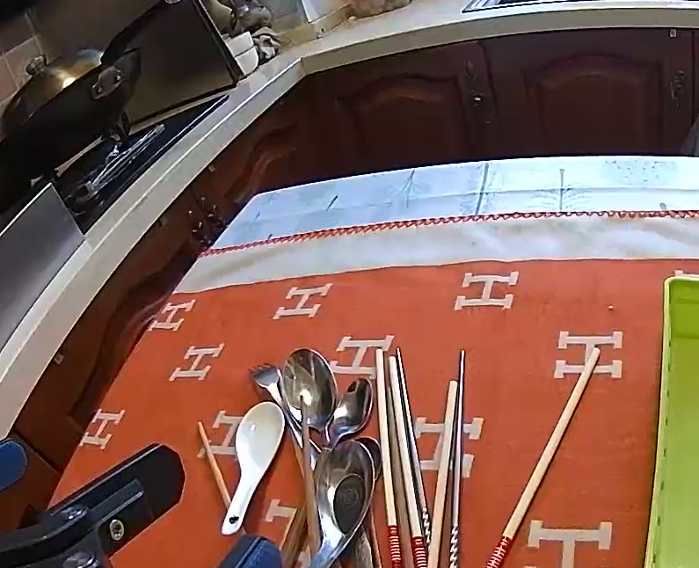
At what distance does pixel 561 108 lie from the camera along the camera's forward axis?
93.7 cm

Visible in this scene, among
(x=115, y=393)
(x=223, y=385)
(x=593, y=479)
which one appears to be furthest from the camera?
(x=115, y=393)

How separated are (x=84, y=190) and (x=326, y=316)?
0.475 meters

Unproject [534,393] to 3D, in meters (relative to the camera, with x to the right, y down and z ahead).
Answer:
(0.123, 0.072, 0.339)

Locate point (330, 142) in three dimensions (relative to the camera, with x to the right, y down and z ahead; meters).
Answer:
(-0.053, -0.304, 1.140)

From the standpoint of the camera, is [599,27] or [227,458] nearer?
[227,458]

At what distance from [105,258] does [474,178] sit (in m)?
0.442

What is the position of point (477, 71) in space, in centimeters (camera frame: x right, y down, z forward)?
(21.4, -40.7, 94.7)

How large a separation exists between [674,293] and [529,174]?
294 millimetres

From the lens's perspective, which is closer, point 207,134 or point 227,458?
point 227,458

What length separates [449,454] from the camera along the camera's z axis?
323mm

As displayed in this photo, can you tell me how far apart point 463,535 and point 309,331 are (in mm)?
243

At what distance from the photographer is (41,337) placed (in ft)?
1.675

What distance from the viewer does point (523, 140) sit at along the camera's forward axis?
3.283 feet

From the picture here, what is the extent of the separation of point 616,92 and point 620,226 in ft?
1.911

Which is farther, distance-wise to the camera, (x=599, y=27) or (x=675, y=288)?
(x=599, y=27)

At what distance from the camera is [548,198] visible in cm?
52.8

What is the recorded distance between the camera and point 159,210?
2.266 feet

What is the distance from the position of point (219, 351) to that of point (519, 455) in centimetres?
30.7

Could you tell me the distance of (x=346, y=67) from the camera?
40.41 inches

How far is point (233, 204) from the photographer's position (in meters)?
0.870

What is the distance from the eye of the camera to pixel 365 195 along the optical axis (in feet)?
2.158

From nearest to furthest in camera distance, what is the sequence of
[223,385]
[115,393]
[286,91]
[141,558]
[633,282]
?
[141,558]
[633,282]
[223,385]
[115,393]
[286,91]
